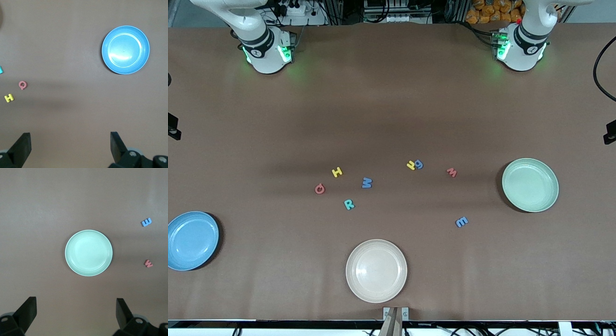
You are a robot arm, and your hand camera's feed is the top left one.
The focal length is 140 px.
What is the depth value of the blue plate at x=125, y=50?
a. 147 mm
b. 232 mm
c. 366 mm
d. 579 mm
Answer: d.
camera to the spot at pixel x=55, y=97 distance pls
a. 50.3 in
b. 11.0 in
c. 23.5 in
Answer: c.
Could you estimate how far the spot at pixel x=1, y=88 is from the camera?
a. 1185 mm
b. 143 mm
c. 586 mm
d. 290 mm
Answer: c.
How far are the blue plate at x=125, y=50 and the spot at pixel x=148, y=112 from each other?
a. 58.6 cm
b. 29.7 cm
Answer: b.
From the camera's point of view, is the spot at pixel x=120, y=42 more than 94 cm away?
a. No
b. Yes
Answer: a.
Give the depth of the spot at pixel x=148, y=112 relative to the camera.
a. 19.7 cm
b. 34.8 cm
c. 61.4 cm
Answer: c.
